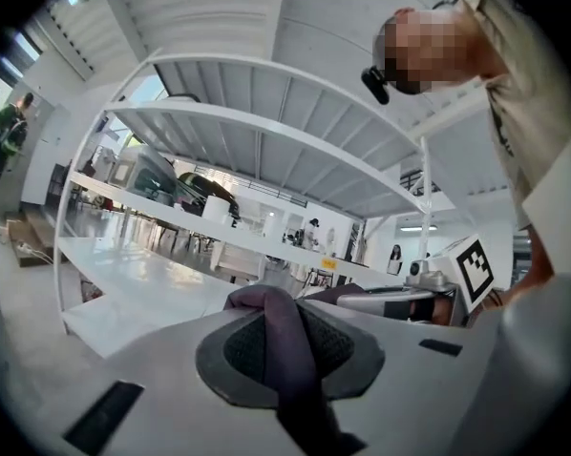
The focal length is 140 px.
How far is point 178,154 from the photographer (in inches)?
35.80

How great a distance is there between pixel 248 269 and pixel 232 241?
0.94m

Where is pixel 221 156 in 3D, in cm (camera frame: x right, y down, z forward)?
(-42.4, -47.5, 85.3)

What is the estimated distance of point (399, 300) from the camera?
0.11 metres

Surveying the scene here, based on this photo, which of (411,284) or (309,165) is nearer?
(411,284)

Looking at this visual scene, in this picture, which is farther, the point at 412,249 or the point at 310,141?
the point at 412,249

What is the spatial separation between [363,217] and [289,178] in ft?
2.43

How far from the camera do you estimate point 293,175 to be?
2.823 ft

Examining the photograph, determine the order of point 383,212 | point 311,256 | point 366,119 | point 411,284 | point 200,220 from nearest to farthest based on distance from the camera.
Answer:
point 411,284, point 200,220, point 311,256, point 366,119, point 383,212

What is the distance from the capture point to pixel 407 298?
4.18 inches

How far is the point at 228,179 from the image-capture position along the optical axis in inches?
252.71

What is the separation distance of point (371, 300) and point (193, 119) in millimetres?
862

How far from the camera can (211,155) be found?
850 millimetres

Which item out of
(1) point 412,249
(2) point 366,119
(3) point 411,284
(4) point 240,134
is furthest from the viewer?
(1) point 412,249

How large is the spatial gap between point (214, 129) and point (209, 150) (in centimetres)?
25.6

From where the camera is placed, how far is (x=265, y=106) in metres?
0.82

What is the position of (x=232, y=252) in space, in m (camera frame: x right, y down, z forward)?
(-0.488, 0.223, 1.266)

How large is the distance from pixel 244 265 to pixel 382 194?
3.946 feet

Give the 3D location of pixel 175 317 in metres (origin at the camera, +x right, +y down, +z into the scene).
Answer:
(-0.413, 0.333, 0.404)

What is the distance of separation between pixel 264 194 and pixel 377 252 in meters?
6.50

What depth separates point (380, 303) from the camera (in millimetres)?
116

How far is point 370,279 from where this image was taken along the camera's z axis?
525mm

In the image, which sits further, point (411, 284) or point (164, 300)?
point (164, 300)
